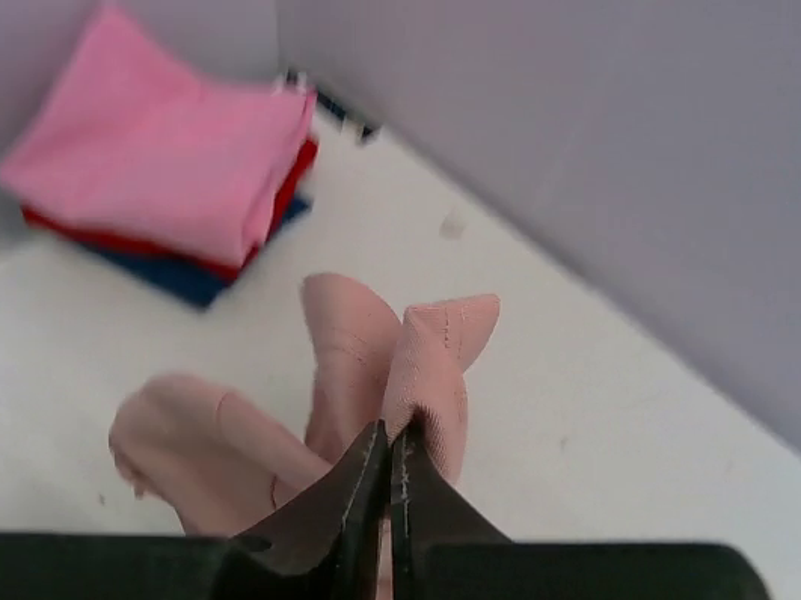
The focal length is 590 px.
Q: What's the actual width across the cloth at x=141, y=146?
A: About 20.1 centimeters.
